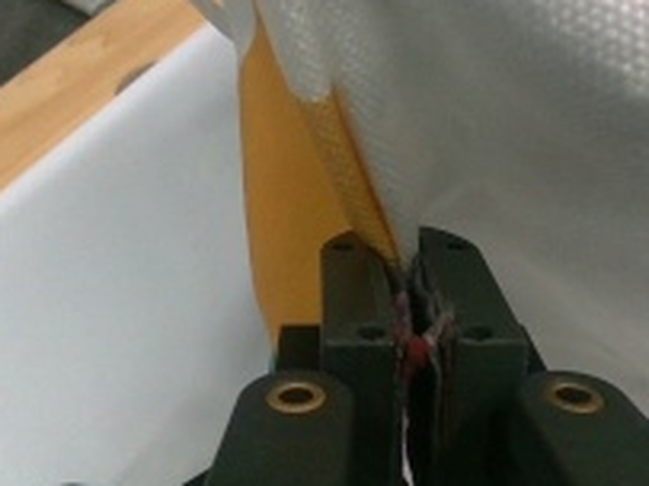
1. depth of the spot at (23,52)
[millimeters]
1456 mm
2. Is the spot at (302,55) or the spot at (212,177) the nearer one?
the spot at (302,55)
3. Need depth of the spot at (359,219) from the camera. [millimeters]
118 mm
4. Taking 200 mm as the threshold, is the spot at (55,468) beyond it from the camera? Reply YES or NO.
YES
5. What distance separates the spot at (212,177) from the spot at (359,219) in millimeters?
221 mm
